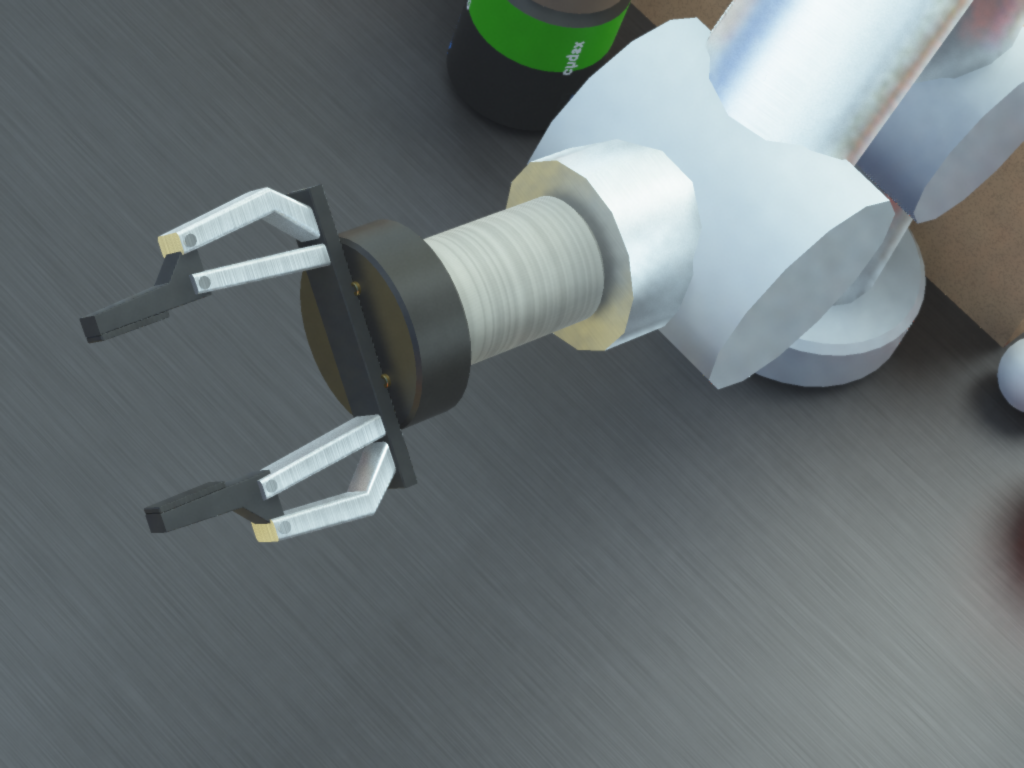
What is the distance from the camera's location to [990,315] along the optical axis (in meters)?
1.419

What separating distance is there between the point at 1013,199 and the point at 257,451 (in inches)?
15.72

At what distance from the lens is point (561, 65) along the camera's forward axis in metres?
1.378

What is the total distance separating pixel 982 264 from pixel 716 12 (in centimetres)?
19.5

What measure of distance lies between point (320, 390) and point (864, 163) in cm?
27.4

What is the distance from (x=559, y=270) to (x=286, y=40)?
465 millimetres

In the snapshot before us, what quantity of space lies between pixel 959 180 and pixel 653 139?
0.292 m

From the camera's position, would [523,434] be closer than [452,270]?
No

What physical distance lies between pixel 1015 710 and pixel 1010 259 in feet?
0.777

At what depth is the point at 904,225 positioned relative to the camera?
4.360ft

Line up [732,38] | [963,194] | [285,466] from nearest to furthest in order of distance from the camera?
1. [285,466]
2. [732,38]
3. [963,194]

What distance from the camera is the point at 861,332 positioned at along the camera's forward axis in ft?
4.455

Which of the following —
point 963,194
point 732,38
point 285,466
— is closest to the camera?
point 285,466

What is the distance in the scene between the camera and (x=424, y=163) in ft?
4.574

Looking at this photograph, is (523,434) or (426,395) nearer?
(426,395)

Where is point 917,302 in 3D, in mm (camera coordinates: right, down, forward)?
(203, -41, 1381)

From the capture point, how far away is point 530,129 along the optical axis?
1.417 metres

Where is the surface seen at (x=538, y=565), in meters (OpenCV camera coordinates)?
(0.012, 0.084, 1.271)

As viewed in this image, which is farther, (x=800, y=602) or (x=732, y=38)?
(x=800, y=602)

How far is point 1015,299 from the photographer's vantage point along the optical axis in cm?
140.1

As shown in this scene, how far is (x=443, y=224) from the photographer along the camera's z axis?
1.374m

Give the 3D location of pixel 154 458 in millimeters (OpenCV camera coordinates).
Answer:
(-162, 34, 1251)

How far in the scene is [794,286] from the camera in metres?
1.028
